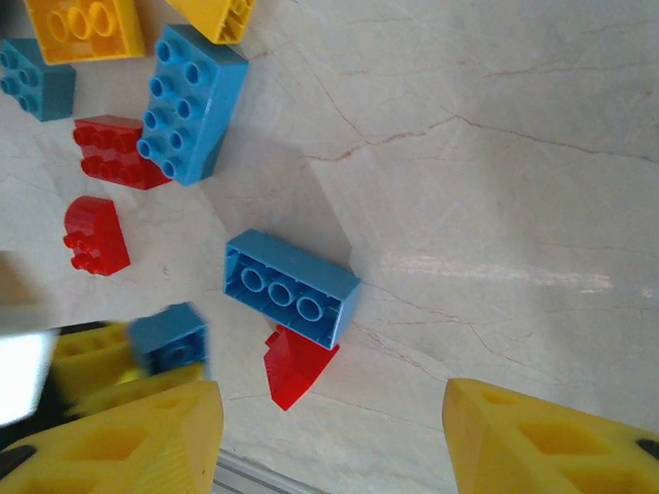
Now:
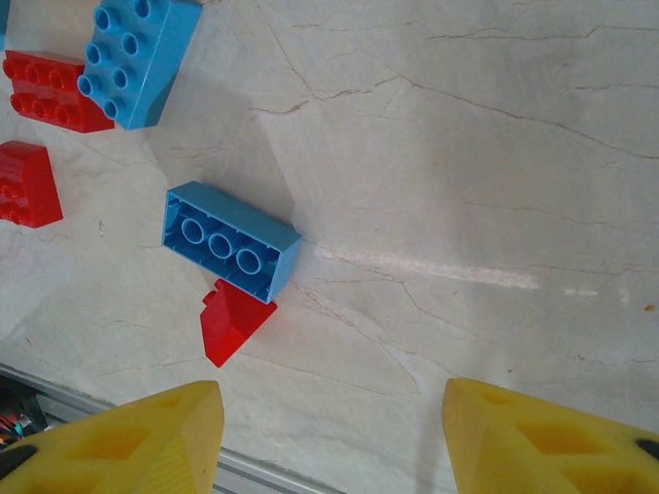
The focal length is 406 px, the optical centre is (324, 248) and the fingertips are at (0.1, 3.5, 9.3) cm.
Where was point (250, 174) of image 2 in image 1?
[305, 219]
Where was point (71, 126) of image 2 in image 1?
[134, 184]
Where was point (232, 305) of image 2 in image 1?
[295, 349]
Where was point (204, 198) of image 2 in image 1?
[261, 247]
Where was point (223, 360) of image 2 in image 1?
[290, 403]
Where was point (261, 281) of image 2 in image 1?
[322, 327]
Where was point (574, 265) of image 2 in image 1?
out of view
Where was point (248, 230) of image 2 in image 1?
[307, 279]
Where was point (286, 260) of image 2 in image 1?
[347, 307]
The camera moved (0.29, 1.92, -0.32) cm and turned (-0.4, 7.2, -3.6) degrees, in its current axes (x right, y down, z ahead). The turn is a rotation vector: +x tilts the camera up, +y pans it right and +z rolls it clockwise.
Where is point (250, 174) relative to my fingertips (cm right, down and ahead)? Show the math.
Same point in image 1: (305, 219)
Lens distortion: small
Corrected for the turn = (305, 219) rotated by (0.4, -7.2, 3.6) degrees = (255, 213)
Shift in y = 213 - 174 = 39 px
Pixels from centre = 213 - 248 = -35 px
Depth = (focal length * move down - pixels from centre * move ahead) / shift = (406 * 1.92 - (-35) * (-0.32)) / 39 = (779.52 - 11.2) / 39 = 768.32 / 39 = 19.7 cm
Right of the camera = (x - centre x) * depth / focal length = (250 - 324) * 19.7 / 406 = -3.6 cm
Down from the camera = (y - centre y) * depth / focal length = (174 - 248) * 19.7 / 406 = -3.6 cm
From the fingertips = (right, down, depth) - fingertips = (-3.6, -3.6, 19.7) - (0.1, 3.5, 9.3) = (-3.7, -7.1, 10.4) cm
Would closing now pinch that exact spot? no
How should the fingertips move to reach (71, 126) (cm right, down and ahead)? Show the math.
Same point in image 1: (134, 184)
Lens distortion: small
Corrected for the turn = (134, 184) rotated by (0.4, -7.2, 3.6) degrees = (72, 162)
Shift in y = 162 - 126 = 36 px
Pixels from centre = 162 - 248 = -86 px
Depth = (focal length * move down - pixels from centre * move ahead) / shift = (406 * 1.92 - (-86) * (-0.32)) / 36 = (779.52 - 27.52) / 36 = 752 / 36 = 20.9 cm
Right of the camera: about -13.2 cm
Down from the camera: about -6.4 cm
From the fingertips = (right, down, depth) - fingertips = (-13.2, -6.4, 20.9) - (0.1, 3.5, 9.3) = (-13.3, -9.9, 11.6) cm
Would closing now pinch that exact spot? no
